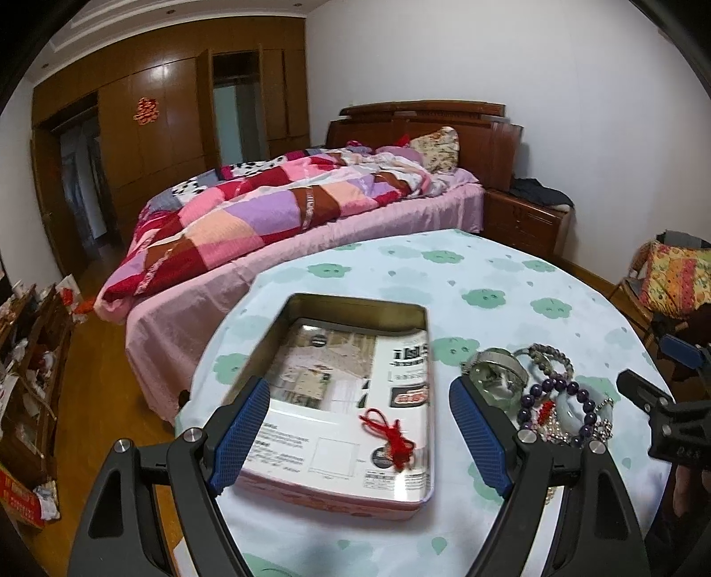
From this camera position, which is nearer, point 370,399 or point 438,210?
point 370,399

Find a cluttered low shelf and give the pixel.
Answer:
(26, 355)

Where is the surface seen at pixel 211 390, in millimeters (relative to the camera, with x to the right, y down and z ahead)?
(-147, 84, 236)

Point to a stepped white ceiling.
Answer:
(155, 17)

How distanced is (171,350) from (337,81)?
3.21 metres

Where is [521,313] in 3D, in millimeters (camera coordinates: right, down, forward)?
(219, 10, 323)

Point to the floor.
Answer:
(102, 355)

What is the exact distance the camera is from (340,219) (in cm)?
104.4

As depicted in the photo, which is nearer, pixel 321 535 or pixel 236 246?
pixel 321 535

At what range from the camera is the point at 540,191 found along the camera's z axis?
1.34 meters

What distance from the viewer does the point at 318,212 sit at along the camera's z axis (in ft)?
3.21

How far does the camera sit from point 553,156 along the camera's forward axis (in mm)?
1265

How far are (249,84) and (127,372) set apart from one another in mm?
3518

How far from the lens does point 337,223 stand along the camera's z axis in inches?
39.93

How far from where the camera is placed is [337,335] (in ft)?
1.00

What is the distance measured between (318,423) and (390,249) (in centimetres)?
33.3

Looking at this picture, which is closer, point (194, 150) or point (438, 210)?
point (438, 210)

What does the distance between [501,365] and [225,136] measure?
422.1 centimetres

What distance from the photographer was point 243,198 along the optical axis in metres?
0.93

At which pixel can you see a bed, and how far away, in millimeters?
(312, 234), 949 millimeters

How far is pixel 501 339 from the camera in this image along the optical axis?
291 mm
